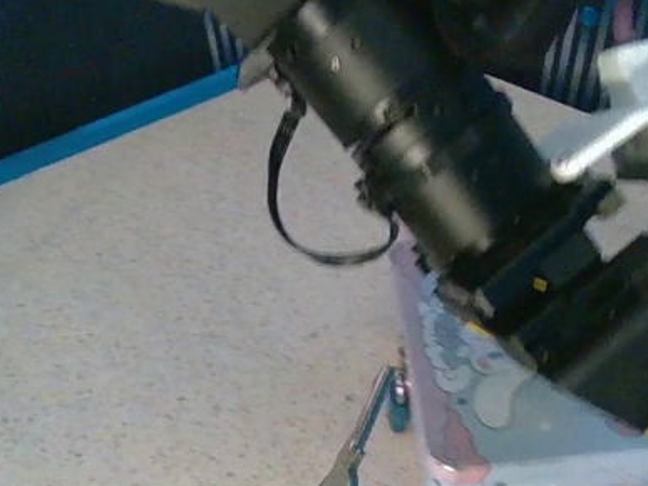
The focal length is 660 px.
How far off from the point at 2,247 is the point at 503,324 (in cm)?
52.5

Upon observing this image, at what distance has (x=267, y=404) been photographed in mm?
433

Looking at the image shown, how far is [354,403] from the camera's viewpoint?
1.405 ft

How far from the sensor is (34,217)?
0.63m

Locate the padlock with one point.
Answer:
(399, 401)

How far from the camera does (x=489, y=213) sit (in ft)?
0.76

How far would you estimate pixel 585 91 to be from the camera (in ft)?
2.34

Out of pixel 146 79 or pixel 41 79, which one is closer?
pixel 41 79

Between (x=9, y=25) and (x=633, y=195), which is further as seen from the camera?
(x=9, y=25)

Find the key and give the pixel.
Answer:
(352, 461)

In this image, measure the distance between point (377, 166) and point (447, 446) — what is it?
5.92 inches

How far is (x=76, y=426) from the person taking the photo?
1.411 feet

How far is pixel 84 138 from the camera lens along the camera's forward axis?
769 millimetres

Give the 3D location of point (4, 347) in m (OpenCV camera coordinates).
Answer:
(-0.248, 0.081, 0.496)

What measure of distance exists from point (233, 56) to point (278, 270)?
17.72 inches

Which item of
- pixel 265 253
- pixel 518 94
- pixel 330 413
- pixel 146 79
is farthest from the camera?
pixel 146 79

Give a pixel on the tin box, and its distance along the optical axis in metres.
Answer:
[529, 461], 0.300 metres

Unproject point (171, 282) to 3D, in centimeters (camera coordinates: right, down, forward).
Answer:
(-12.6, 3.3, 54.1)

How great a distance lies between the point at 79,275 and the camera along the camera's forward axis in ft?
1.83

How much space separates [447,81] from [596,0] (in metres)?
0.53
